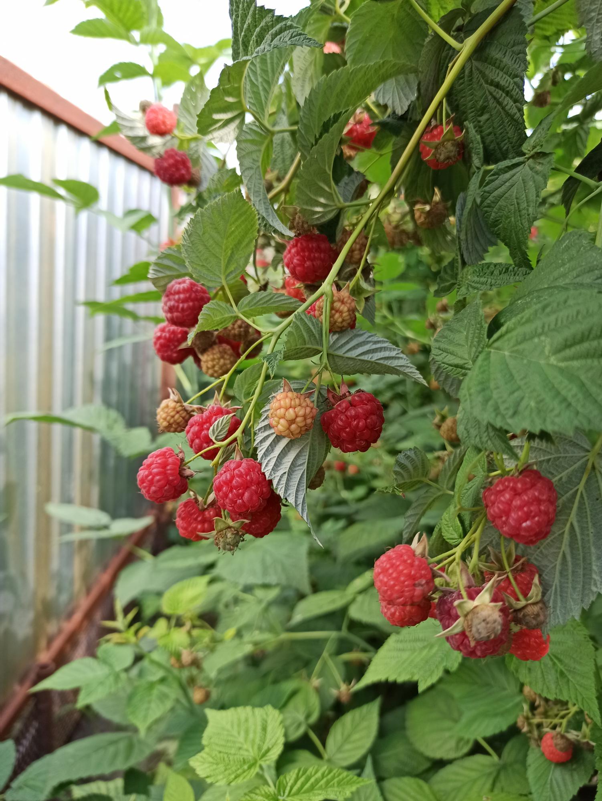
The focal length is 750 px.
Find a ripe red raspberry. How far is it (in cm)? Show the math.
Position in the image: (522, 506)
Endpoints: (493, 484), (550, 528)
Apparent size = √((550 - 493)² + (528 - 484)²) = 72 px
Real size ≈ 2.1 cm
Distance = focal length · real size / apparent size = 750 · 2.1 / 72 = 21.9 cm
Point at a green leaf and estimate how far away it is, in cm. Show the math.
Position in the image: (291, 455)
Endpoints: (303, 314), (314, 536)
Apparent size = √((314 - 303)² + (536 - 314)²) = 222 px
Real size ≈ 7.1 cm
Distance = focal length · real size / apparent size = 750 · 7.1 / 222 = 24.0 cm
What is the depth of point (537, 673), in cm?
33.1
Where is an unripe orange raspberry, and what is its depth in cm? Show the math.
Position in the image: (291, 412)
Endpoints: (285, 379), (292, 439)
Apparent size = √((292 - 285)² + (439 - 379)²) = 60 px
Real size ≈ 1.9 cm
Distance = focal length · real size / apparent size = 750 · 1.9 / 60 = 23.8 cm
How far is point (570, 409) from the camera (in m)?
0.188
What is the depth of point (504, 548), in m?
0.247
